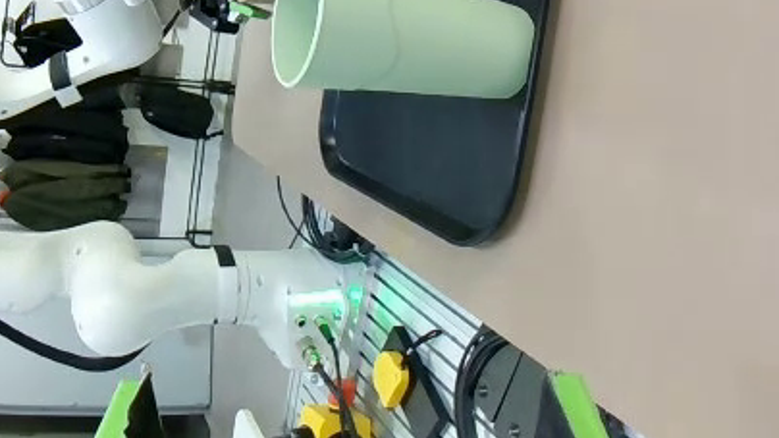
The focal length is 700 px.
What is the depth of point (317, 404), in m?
0.986
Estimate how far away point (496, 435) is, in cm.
67.1
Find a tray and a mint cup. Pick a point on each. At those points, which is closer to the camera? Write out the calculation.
Tray: at (436, 157), depth ≈ 55.7 cm
Mint cup: at (369, 26), depth ≈ 38.7 cm
Depths: 38.7 < 55.7
Closer: mint cup
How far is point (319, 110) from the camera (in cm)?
79.5
